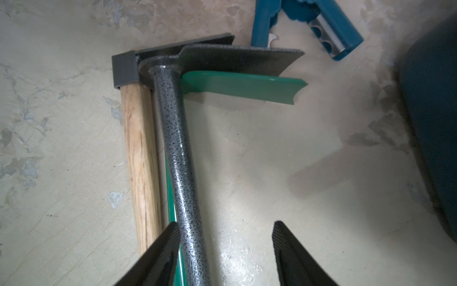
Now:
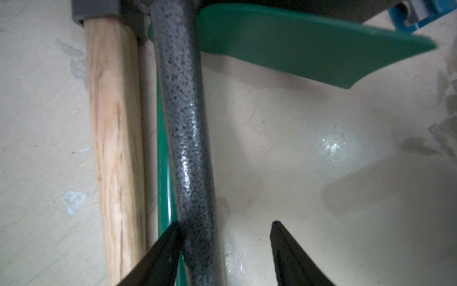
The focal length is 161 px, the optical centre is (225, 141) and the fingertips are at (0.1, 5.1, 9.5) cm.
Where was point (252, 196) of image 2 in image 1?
[234, 188]
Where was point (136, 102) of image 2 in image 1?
[151, 129]
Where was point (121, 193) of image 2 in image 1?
[145, 188]
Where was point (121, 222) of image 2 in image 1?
[145, 206]
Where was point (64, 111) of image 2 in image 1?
[108, 140]
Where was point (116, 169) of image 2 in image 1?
[140, 172]
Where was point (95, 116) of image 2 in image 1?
[127, 141]
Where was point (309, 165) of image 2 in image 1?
[275, 162]
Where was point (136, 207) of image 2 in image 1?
[153, 196]
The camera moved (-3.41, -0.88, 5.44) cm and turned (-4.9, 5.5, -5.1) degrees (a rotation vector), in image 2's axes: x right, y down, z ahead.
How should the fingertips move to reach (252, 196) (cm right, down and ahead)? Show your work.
Same point in image 1: (234, 188)
Lens distortion: small
Without the rotation = (234, 188) rotated by (4.9, -5.5, 5.1) degrees = (215, 173)
Shift in x = 215 - 252 = -37 px
Pixels from centre = 215 - 225 = -10 px
Depth = (focal length · move right - pixels from centre · move ahead) / shift = (161 · (-3.41) - (-10) · 5.44) / (-37) = (-549.01 - (-54.4)) / (-37) = -494.61 / (-37) = 13.4 cm
Right of the camera ≈ 2.2 cm
Down from the camera ≈ 4.3 cm
Offset = (right, down, depth) - fingertips = (2.2, 4.3, 13.4) - (0.1, 5.1, 9.5) = (2.1, -0.8, 3.9) cm
Between the fingers? no
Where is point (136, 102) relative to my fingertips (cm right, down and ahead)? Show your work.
Same point in image 1: (151, 129)
Lens distortion: small
Without the rotation = (151, 129) rotated by (4.9, -5.5, 5.1) degrees = (132, 106)
Shift in x = 132 - 136 = -4 px, too small to triangulate
Depth by eye ≈ 11.7 cm
Right of the camera = (x - centre x) · depth / focal length = (136 - 225) · 11.7 / 161 = -6.5 cm
Down from the camera = (y - centre y) · depth / focal length = (102 - 141) · 11.7 / 161 = -2.8 cm
Offset = (right, down, depth) - fingertips = (-6.5, -2.8, 11.7) - (0.1, 5.1, 9.5) = (-6.6, -7.9, 2.2) cm
Between the fingers? no
